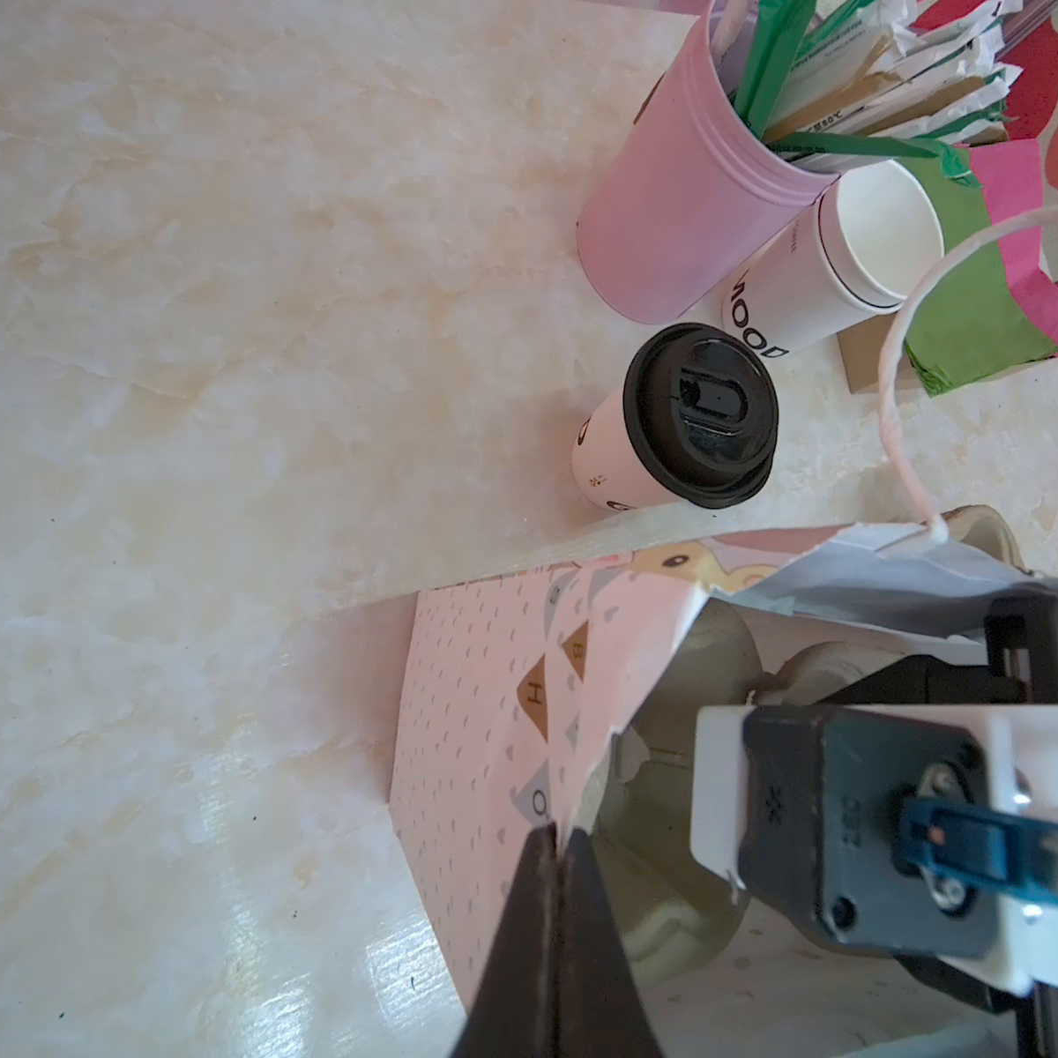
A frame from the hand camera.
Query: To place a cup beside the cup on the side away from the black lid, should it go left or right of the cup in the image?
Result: right
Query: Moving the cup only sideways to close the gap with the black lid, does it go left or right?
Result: left
